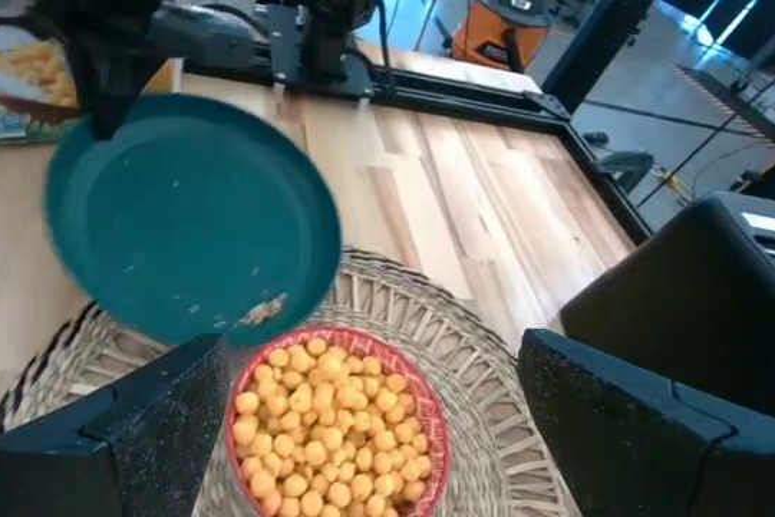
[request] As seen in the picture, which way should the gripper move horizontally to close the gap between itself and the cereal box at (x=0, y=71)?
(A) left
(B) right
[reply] A
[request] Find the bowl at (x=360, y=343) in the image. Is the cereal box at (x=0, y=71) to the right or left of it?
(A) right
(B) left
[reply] B
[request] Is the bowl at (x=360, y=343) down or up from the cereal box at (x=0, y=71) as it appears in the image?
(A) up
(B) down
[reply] B
